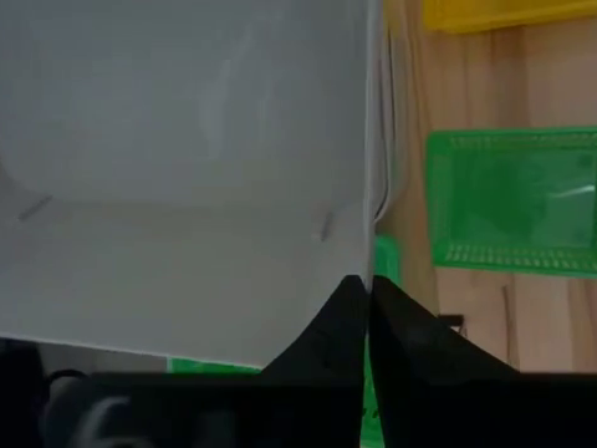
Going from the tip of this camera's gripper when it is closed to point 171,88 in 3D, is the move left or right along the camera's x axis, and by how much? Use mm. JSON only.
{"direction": "left", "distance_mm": 81}

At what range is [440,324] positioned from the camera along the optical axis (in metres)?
0.074

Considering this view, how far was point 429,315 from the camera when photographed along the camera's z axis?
3.08 inches

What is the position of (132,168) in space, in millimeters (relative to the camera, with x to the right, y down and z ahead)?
(-88, -29, 222)

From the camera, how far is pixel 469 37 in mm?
348

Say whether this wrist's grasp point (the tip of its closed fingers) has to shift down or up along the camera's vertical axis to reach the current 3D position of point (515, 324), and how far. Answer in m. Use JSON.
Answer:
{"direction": "down", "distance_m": 0.072}

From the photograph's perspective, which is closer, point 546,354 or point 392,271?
point 392,271

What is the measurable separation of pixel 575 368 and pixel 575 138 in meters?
0.201

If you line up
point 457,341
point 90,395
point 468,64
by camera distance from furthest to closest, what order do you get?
point 468,64 > point 457,341 > point 90,395

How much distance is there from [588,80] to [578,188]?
89mm

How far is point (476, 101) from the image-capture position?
0.350 metres

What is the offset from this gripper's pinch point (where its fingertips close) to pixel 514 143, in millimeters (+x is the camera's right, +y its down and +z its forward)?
(157, -86, 207)

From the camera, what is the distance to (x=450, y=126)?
0.361 meters

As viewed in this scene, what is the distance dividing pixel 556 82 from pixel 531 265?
0.520 ft

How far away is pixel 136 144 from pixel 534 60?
1.057 ft

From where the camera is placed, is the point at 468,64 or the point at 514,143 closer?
the point at 514,143

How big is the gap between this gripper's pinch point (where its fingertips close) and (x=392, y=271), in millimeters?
88

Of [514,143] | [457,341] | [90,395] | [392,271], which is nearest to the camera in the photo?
[90,395]

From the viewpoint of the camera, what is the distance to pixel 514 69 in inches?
13.17

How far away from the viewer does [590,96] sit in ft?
1.022

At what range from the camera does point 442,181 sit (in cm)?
35.7

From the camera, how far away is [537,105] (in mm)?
329

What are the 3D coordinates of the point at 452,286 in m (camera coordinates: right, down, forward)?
(0.147, 0.060, 0.374)

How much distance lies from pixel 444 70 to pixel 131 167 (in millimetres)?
285

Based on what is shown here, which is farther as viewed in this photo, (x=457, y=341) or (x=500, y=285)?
(x=500, y=285)

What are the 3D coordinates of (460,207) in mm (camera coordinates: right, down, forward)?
(151, -16, 361)
